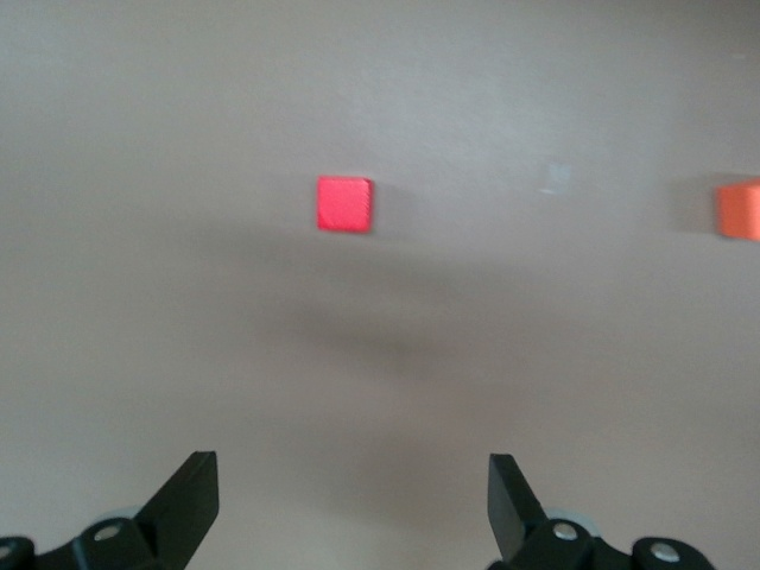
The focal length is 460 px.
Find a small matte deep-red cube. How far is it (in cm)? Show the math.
Position in the image: (344, 196)
Edge pixels: (318, 203), (371, 205)
Apparent size = √((371 − 318)² + (205 − 203)²) = 53 px
Actual size ≈ 5.0 cm
Depth = focal length × actual size ÷ apparent size = 460 × 5.0 ÷ 53 = 43.4 cm
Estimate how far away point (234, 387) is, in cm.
53.2
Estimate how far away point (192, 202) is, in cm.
48.1
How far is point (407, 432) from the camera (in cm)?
53.4
